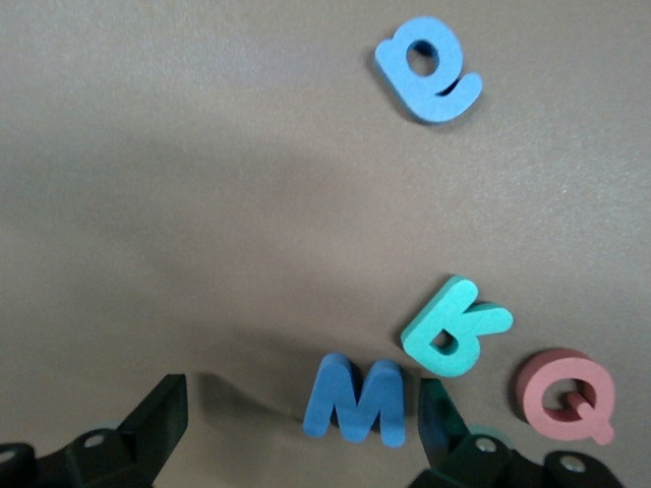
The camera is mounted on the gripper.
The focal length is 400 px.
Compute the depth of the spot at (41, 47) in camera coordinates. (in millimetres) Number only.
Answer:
134
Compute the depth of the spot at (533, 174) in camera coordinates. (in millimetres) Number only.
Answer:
134
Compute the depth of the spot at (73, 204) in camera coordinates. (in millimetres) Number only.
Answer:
143
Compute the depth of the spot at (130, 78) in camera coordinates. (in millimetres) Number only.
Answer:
134
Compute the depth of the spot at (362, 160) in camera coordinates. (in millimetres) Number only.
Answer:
136
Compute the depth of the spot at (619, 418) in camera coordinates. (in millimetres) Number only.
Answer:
147
